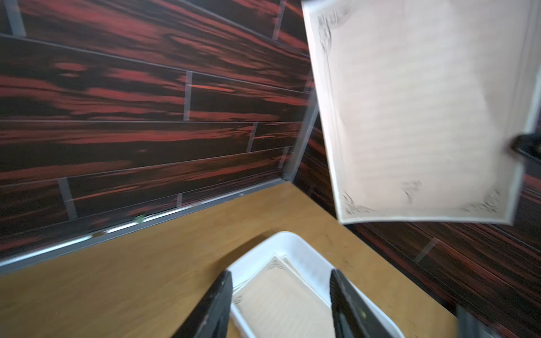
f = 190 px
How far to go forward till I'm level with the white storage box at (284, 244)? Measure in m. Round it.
0.32
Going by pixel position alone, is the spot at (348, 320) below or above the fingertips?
below
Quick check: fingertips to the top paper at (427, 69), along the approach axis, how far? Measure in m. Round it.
0.14
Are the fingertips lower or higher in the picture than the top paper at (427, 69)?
lower
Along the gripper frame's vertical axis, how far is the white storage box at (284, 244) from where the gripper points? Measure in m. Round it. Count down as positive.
0.31
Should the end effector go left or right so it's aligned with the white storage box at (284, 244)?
right
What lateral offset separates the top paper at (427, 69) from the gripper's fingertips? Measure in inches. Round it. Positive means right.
6
